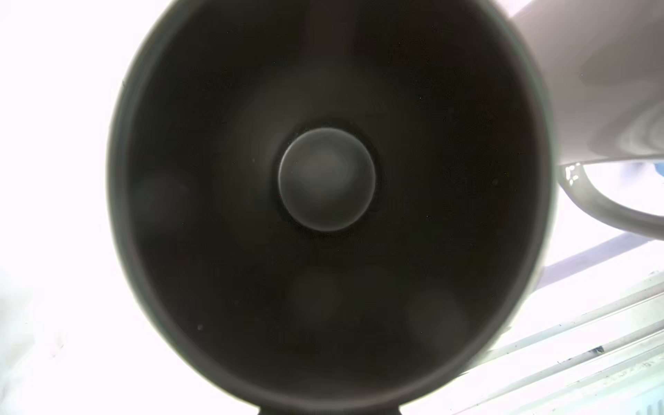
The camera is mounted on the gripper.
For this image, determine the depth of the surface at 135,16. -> 13 centimetres
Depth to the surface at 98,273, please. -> 14 centimetres
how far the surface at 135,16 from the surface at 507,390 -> 34 centimetres
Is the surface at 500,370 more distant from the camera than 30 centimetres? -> nope
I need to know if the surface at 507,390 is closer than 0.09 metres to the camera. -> nope
